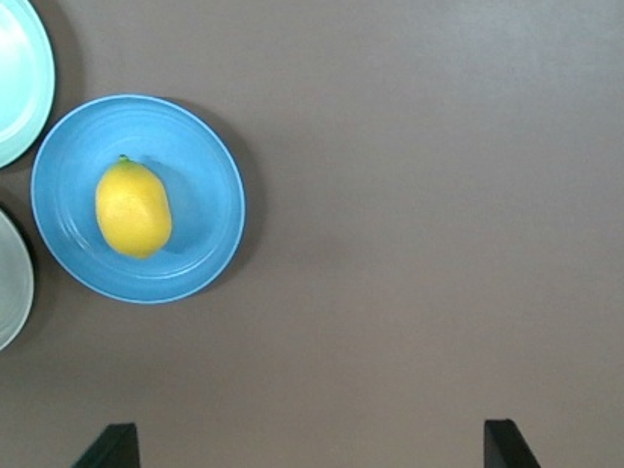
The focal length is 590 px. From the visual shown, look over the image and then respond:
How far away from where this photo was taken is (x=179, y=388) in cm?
63.0

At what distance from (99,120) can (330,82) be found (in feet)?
0.70

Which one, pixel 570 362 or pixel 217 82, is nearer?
pixel 217 82

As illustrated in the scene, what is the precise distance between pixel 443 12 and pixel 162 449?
1.743ft

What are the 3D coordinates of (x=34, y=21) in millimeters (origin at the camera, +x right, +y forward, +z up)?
(-242, 521, 186)

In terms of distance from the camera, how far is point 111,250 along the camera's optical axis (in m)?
0.58

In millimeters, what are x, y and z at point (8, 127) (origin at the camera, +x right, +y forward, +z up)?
(-279, 554, 98)

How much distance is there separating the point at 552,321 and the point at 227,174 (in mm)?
351

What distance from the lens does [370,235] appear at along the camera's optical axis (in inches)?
22.33

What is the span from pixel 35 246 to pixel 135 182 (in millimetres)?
153

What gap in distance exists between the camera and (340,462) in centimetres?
64.1

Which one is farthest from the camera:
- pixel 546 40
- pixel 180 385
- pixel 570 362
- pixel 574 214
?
pixel 180 385

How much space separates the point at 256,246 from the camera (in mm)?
580

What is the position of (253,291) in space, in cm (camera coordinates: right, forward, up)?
(-5.7, 59.3, -5.7)

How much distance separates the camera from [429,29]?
0.51 meters

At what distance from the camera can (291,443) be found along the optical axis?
0.64m

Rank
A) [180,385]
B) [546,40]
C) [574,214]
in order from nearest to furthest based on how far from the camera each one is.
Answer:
[546,40] → [574,214] → [180,385]

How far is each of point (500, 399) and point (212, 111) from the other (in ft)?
1.35

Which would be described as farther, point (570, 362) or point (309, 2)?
point (570, 362)

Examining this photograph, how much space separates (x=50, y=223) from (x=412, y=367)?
0.38 m

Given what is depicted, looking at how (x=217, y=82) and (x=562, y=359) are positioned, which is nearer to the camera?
(x=217, y=82)

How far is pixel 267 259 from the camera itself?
582 millimetres

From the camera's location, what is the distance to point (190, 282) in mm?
572
